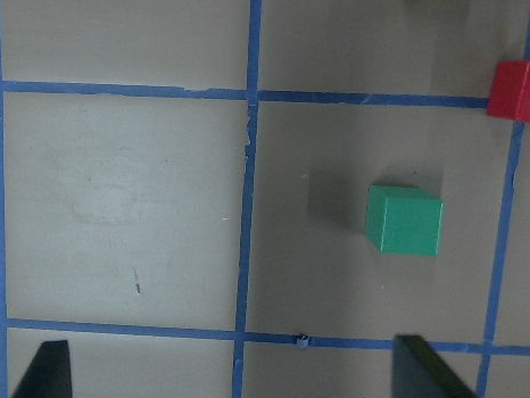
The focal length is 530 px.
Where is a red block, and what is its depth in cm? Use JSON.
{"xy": [518, 98], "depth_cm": 42.9}
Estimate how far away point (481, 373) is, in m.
0.525
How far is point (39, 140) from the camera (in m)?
0.502
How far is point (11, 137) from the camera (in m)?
0.503
